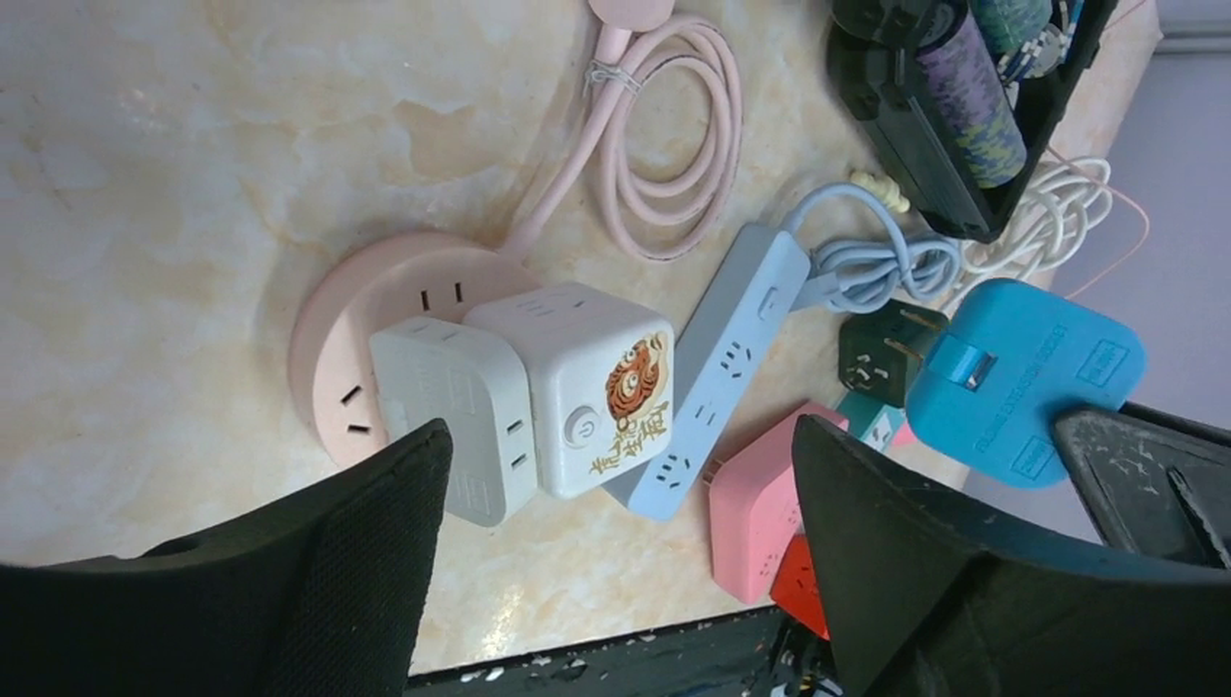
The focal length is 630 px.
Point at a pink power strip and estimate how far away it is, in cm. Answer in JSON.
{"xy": [754, 500], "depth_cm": 38.1}
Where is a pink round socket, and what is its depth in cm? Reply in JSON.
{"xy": [428, 275], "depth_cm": 21.7}
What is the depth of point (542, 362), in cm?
18.9
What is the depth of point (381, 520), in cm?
10.2
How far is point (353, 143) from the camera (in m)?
0.214
